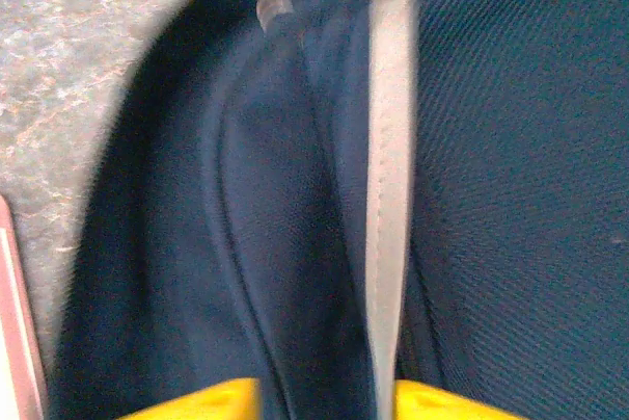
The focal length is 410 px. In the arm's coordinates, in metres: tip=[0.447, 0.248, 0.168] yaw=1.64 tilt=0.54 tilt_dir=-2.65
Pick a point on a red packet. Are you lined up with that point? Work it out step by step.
Red packet: pixel (16, 368)
Spot straight below the gripper: (387, 316)
Offset right in the picture: about -0.237 m
Offset up in the picture: about -0.038 m
Picture right, in the arm's axes = (cos(yaw), sin(yaw)) = (cos(1.64), sin(1.64)) = (-0.069, 0.998)
Picture up, in the arm's axes = (-sin(yaw), cos(yaw)) = (-0.998, -0.069)
Move = offset right * picture right + offset up * picture up = -0.237 * (-0.069, 0.998) + (-0.038) * (-0.998, -0.069) = (0.054, -0.234) m
Goal = tip + move = (0.447, 0.248) + (0.054, -0.234) = (0.501, 0.014) m
Distance to move = sqrt(0.054^2 + (-0.234)^2) = 0.240 m
Lined up (within 0.02 m)? 0.240 >= 0.02, so no
